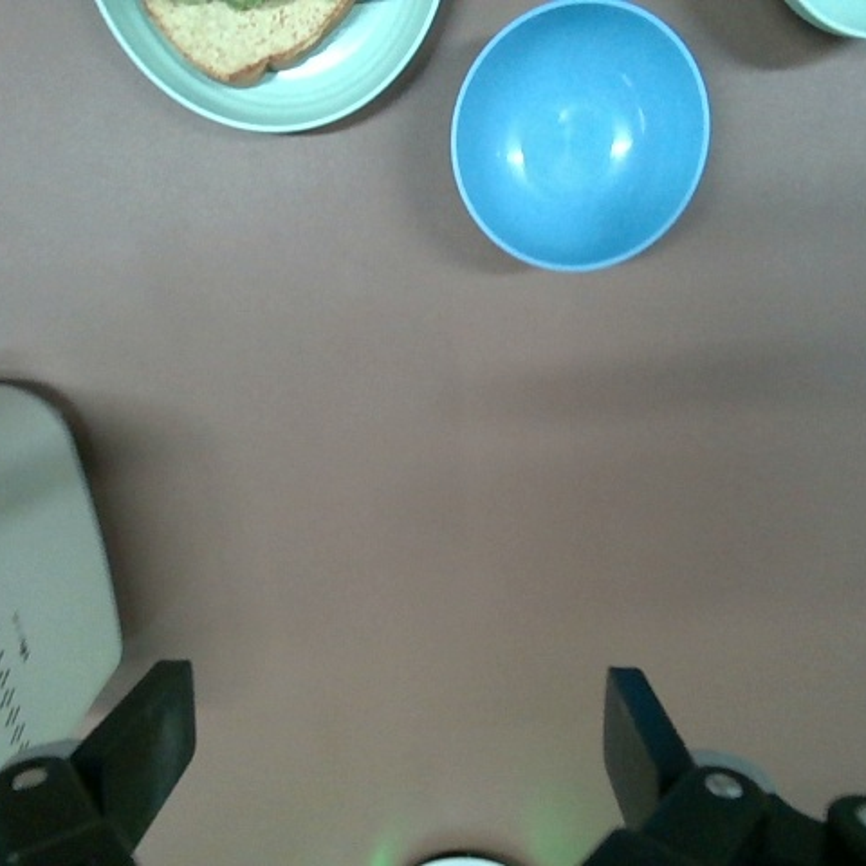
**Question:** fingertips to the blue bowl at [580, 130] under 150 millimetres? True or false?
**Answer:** false

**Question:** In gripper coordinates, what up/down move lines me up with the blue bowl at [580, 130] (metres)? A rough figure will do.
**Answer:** up: 0.22 metres

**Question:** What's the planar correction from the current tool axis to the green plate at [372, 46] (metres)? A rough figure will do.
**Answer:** left: 0.03 metres, then up: 0.27 metres

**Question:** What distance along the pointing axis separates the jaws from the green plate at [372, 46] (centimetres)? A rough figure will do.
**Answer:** 26 centimetres

